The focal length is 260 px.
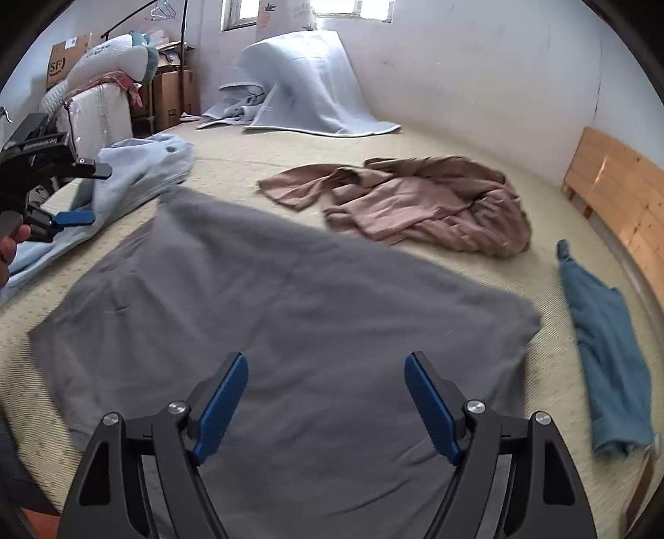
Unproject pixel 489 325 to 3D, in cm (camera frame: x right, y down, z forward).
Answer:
(14.8, 3.4, 19.8)

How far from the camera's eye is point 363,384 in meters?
0.17

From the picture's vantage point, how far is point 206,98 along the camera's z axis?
1.13 m

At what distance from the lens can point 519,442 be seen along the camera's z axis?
5.5 centimetres

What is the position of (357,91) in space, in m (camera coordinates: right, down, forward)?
(0.127, -0.839, 0.849)

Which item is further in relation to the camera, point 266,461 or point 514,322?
point 514,322

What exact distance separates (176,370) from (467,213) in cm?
40.9

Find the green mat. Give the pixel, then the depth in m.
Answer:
(456,146), 0.834 m

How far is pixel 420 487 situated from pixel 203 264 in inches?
10.31

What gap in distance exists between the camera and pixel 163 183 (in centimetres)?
35.8

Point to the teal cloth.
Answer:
(602, 332)

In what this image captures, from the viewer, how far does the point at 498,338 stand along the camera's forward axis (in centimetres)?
18.7

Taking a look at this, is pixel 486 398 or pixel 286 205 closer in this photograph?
pixel 486 398

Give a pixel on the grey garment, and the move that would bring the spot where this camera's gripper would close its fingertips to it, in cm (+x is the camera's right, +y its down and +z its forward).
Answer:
(291, 324), offset (-3.0, -0.8, 6.6)

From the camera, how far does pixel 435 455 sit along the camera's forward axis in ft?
0.43

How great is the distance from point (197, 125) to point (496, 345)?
3.876 ft

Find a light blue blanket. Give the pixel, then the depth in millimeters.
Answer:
(307, 91), 670 millimeters

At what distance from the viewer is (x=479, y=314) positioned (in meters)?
0.21

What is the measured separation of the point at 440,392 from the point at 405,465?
0.09 meters

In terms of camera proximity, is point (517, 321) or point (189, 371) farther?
point (517, 321)

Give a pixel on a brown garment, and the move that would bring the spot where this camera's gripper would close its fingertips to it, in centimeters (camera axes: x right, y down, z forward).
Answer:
(415, 199), offset (13.1, -16.9, 22.3)

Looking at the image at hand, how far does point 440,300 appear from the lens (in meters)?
0.22
